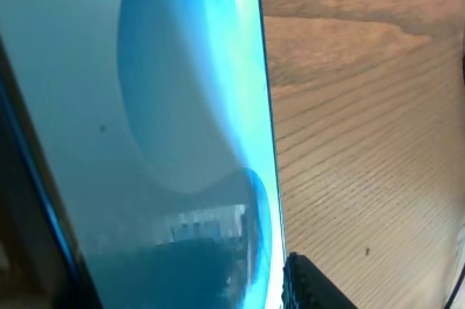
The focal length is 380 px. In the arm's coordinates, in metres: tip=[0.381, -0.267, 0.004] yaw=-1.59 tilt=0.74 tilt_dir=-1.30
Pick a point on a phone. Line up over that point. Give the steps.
Phone: pixel (93, 22)
Spot straight below the gripper: (211, 274)
Offset right in the image ≈ -0.027 m
Offset up in the image ≈ 0.059 m
Image right, in the arm's axes = (cos(yaw), sin(yaw)) = (cos(-1.59), sin(-1.59)) = (-0.019, -1.000)
Image up, in the arm's axes = (-sin(yaw), cos(yaw)) = (1.000, -0.019)
Move = offset right × image right + offset up × image up = -0.027 × (-0.019, -1.000) + 0.059 × (1.000, -0.019) = (0.060, 0.026) m
New position = tip + move = (0.381, -0.267) + (0.060, 0.026) = (0.441, -0.241) m
Distance to move = √(0.060² + 0.026²) = 0.065 m
Lined up before the move (within 0.02 m)? 0.065 ≥ 0.02, so no
